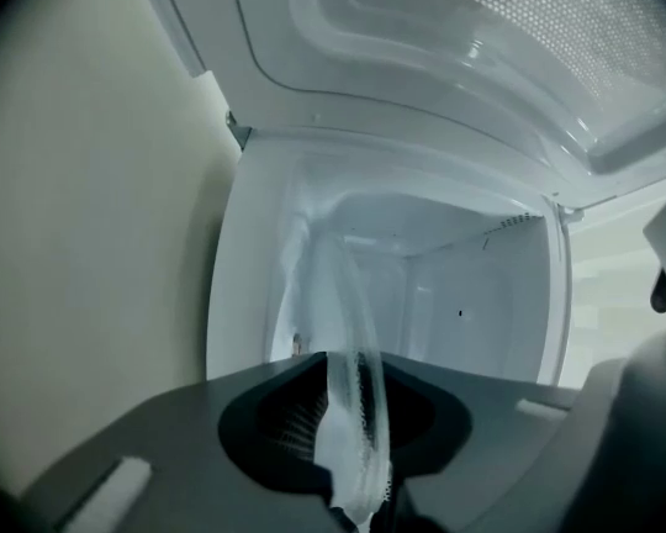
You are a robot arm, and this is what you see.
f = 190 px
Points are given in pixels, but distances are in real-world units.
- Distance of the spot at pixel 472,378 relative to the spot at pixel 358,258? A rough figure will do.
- 27 cm
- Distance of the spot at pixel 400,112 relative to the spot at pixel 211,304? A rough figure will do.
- 11 cm
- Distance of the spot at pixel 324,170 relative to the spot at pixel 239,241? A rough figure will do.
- 5 cm
